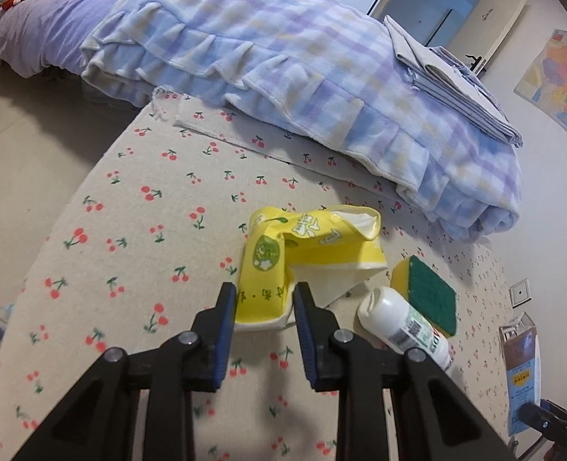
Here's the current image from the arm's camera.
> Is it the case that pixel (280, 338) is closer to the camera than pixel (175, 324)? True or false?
false
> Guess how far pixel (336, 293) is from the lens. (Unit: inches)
6.7
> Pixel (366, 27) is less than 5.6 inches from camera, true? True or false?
false
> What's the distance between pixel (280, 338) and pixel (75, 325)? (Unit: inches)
5.1
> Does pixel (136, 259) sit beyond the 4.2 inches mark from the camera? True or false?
true
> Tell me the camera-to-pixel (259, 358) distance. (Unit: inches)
5.5
